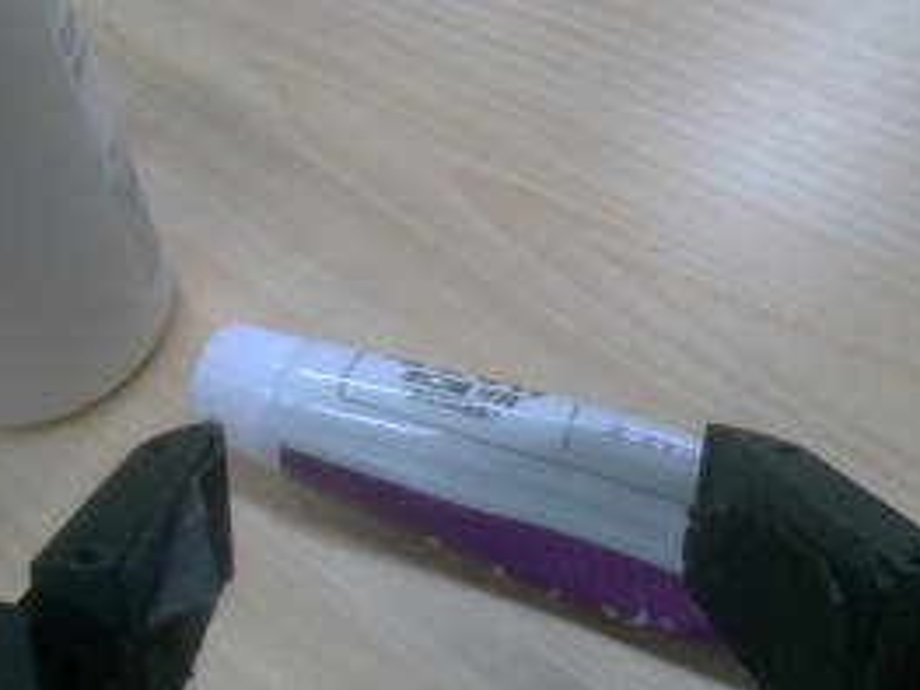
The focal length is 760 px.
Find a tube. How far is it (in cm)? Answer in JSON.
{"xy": [543, 481], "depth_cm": 14.1}
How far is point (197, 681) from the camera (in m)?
0.151
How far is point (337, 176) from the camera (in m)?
0.221
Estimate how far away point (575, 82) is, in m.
0.238
